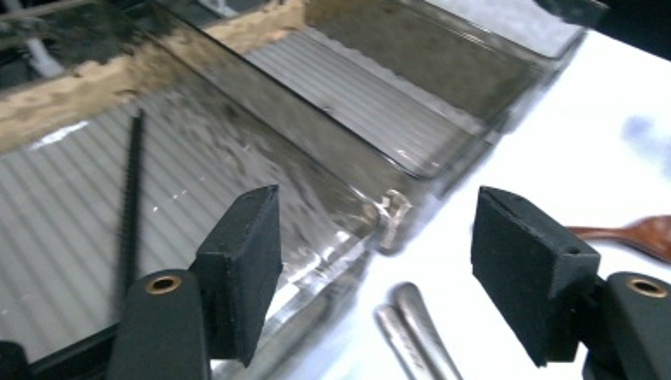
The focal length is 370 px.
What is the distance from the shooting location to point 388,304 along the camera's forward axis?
0.22m

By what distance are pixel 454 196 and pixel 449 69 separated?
11.8cm

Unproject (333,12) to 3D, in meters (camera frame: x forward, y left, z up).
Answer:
(0.375, 0.002, 0.179)

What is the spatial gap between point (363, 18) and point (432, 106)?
107 mm

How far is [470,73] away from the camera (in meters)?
0.31

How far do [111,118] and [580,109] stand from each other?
428 mm

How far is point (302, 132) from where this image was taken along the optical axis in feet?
0.75

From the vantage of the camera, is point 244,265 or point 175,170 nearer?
point 244,265

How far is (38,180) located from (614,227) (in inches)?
16.08

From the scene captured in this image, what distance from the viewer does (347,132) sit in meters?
0.20

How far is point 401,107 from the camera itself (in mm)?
339

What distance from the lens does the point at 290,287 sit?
0.22 meters

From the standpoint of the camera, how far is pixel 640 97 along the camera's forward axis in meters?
0.39

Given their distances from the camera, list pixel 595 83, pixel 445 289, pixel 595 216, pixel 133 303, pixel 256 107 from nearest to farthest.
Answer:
pixel 133 303, pixel 445 289, pixel 256 107, pixel 595 216, pixel 595 83

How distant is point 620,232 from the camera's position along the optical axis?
0.838ft

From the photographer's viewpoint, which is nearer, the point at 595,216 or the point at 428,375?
the point at 428,375

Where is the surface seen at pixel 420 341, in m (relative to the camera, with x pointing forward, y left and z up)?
(0.202, -0.046, -0.082)

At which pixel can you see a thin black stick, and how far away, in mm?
(131, 197), 246 mm
